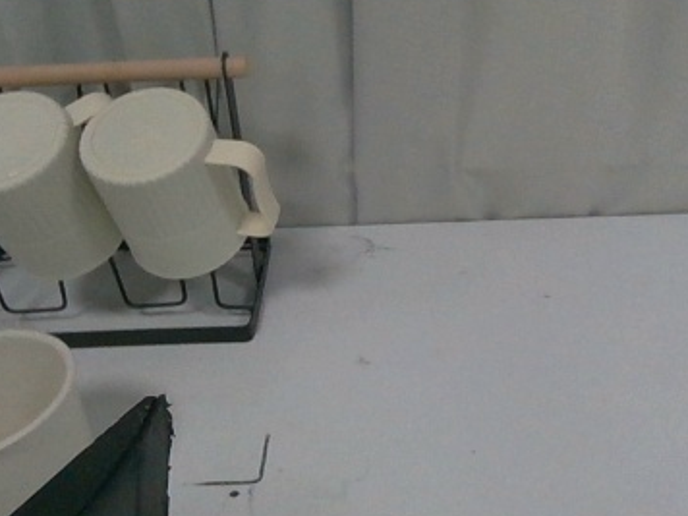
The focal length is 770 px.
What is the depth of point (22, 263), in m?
0.489
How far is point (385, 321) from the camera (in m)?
0.542
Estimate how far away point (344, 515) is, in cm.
40.1
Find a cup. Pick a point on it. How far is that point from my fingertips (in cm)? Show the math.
Where the fingertips would meet: pixel (451, 400), depth ≈ 10.0 cm
Cup: pixel (155, 161), depth ≈ 42.9 cm
Forward = object depth - fingertip depth = 42.9 - 10.0 = 32.9 cm
Right of the fingertips ≈ -13.9 cm
Down from the fingertips ≈ -5.9 cm
Distance = √(forward² + right² + down²) = √(32.9² + (-13.9)² + (-5.9)²) = 36.2 cm
